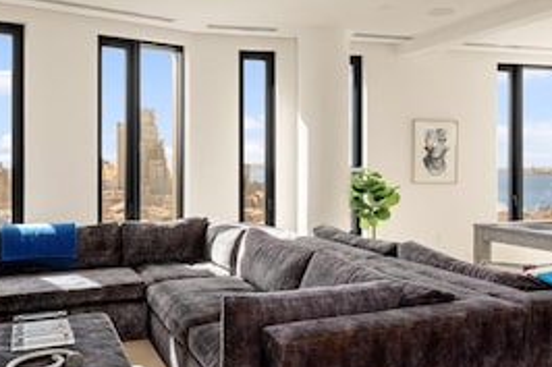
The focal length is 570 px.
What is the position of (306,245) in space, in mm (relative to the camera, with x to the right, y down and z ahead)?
(192, 397, 3668)

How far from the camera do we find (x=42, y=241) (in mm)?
4544

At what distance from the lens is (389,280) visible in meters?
2.54

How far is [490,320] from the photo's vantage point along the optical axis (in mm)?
2314

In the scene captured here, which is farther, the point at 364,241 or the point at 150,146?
the point at 150,146

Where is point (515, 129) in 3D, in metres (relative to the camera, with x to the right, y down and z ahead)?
(3.23, -0.74, 7.67)

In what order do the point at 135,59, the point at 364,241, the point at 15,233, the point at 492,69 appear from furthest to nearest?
the point at 492,69, the point at 135,59, the point at 15,233, the point at 364,241

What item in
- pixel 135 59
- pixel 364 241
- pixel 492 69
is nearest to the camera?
pixel 364 241

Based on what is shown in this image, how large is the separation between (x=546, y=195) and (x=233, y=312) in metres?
7.01

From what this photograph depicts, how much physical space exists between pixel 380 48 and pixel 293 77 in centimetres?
131

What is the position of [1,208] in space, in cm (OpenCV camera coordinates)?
(-256, 23, 523)

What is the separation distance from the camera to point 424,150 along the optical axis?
7.20 metres

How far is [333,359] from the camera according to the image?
2024mm

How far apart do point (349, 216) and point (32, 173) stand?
321cm

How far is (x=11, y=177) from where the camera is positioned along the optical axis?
5.26 metres

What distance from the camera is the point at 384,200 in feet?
20.4

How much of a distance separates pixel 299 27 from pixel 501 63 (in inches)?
128

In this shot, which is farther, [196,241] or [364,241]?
[196,241]

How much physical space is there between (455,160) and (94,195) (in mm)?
4500

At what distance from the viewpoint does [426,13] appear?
5511 millimetres

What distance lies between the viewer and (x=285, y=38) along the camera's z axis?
251 inches

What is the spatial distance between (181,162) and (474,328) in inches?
171

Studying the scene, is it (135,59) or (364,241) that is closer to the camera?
(364,241)
